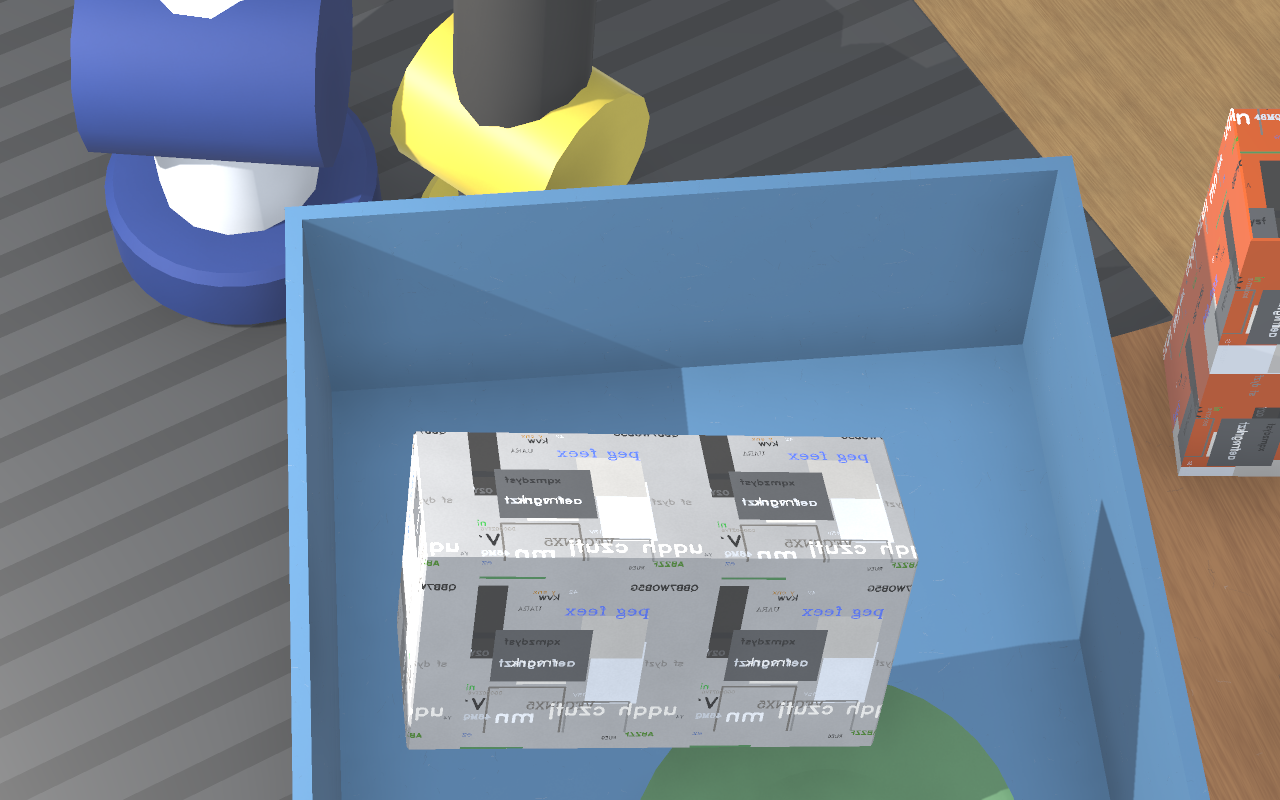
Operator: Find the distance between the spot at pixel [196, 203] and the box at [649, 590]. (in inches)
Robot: 12.3
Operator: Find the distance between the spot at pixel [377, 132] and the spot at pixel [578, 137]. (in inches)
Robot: 7.3
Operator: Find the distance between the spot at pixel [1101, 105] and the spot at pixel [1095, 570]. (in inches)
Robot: 53.0
